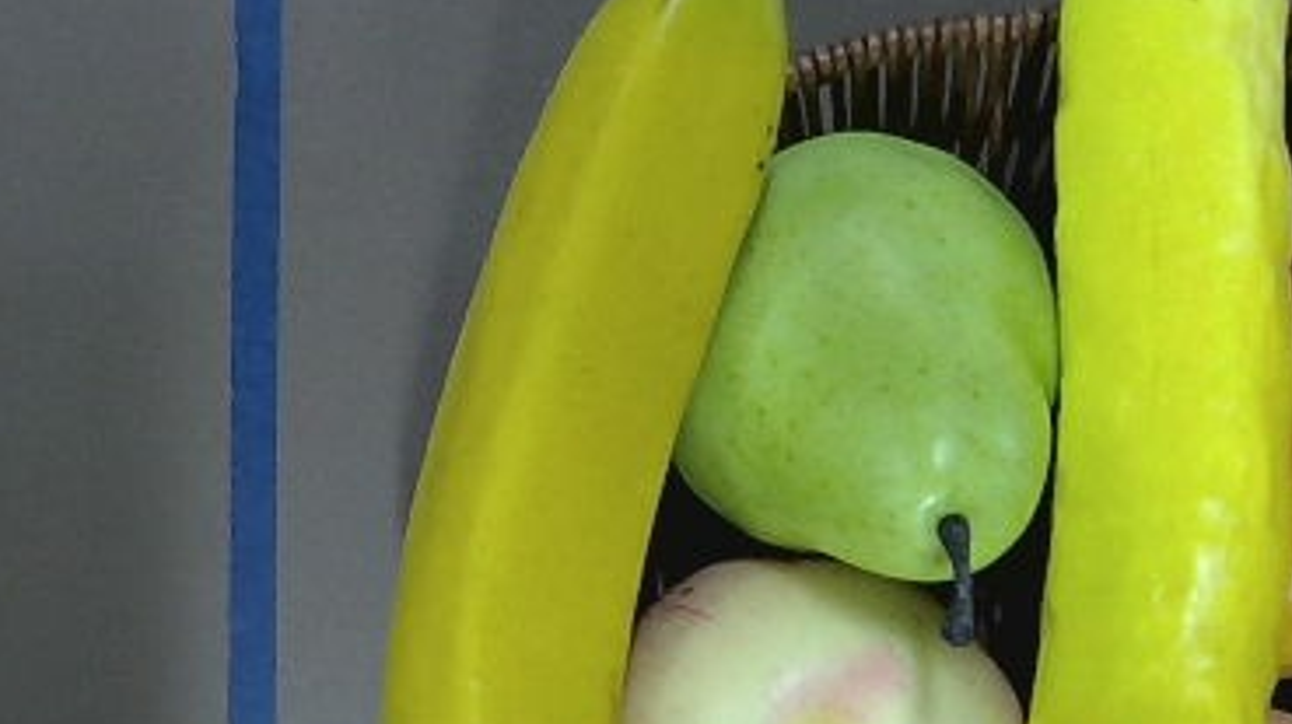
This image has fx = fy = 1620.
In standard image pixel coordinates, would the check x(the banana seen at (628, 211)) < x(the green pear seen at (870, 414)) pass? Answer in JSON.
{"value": "yes"}

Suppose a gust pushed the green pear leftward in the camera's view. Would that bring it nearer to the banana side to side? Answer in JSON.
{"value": "yes"}

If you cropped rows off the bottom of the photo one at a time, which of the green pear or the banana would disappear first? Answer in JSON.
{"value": "the green pear"}

